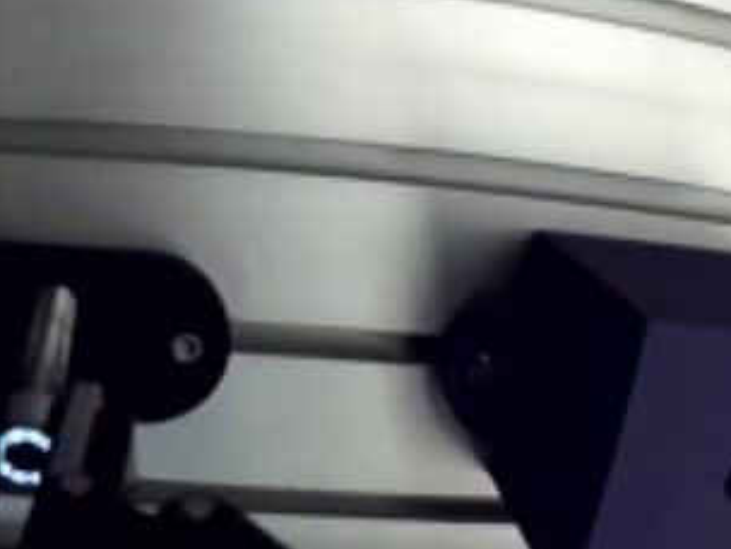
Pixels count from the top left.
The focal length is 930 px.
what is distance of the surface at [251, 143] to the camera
about 9.3 inches

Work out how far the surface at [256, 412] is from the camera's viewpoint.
about 9.9 inches

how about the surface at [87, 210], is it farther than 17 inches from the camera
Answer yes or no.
no

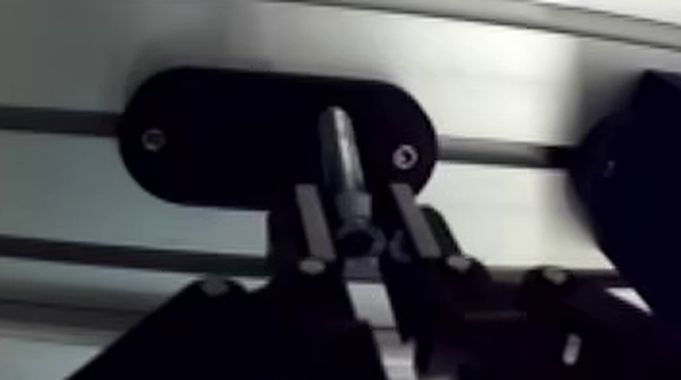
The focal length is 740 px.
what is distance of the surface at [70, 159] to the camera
about 9.4 inches

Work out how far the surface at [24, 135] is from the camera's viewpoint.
about 9.2 inches

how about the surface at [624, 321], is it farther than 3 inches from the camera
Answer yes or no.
yes

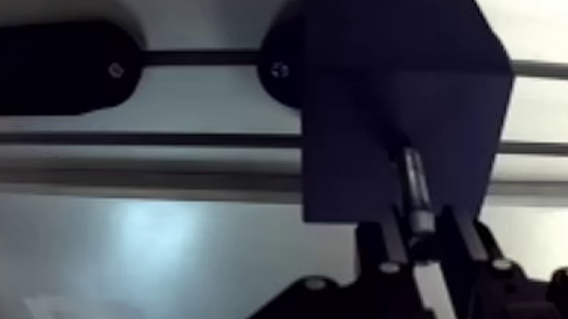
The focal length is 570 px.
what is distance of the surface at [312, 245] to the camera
about 13.1 inches

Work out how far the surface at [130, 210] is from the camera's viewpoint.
about 12.7 inches

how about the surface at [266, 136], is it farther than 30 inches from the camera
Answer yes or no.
no

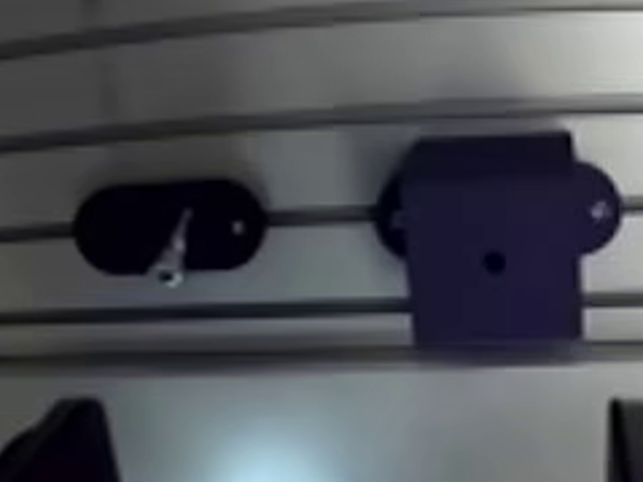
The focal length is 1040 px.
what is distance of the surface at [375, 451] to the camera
about 21.6 inches

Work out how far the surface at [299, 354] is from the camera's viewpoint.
about 21.5 inches

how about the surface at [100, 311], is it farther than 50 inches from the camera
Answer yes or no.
no

